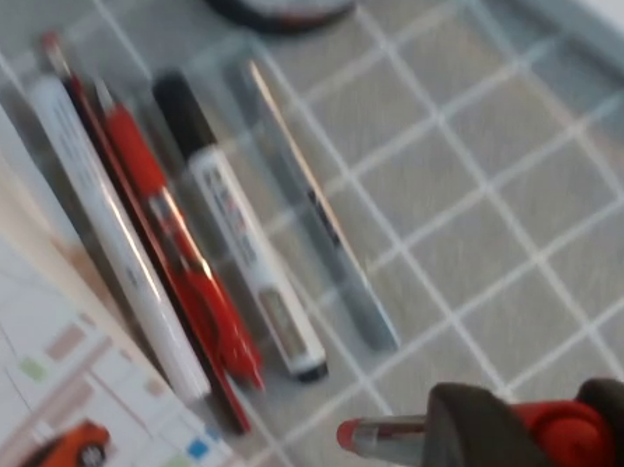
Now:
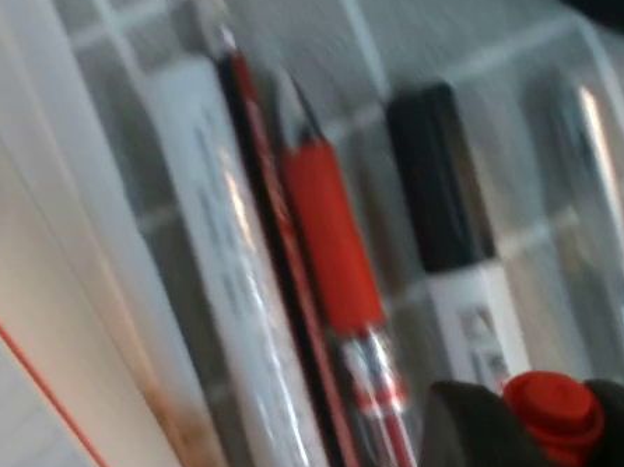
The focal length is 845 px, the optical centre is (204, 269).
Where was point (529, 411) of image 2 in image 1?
on the gripper
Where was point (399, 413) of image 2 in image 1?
[184, 228]
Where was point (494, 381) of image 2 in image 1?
[225, 203]
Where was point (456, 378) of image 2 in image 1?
[211, 214]
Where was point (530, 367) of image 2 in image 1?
[253, 207]
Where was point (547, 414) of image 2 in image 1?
on the gripper
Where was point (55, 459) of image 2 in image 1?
[2, 255]
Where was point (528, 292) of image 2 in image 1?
[244, 169]
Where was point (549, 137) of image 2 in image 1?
[239, 91]
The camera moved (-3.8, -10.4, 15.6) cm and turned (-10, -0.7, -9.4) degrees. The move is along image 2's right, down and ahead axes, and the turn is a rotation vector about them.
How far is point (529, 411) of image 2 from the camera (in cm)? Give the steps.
Same point in image 1: it moves with the camera, so can't triangulate
Estimated depth: about 10.5 cm
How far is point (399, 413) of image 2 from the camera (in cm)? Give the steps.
Same point in image 1: (184, 228)
Lens distortion: small
Without the rotation = (184, 228) rotated by (10, 0.7, 9.4) degrees = (213, 76)
Parallax in y = 76 - 413 = -337 px
Pixels from centre = 76 - 269 = -193 px
Depth = (focal length * move down - pixels from centre * move ahead) / parallax = (845 * (-10.4) - (-193) * 15.6) / (-337) = (-8788 - (-3010.8)) / (-337) = -5777.2 / (-337) = 17.1 cm
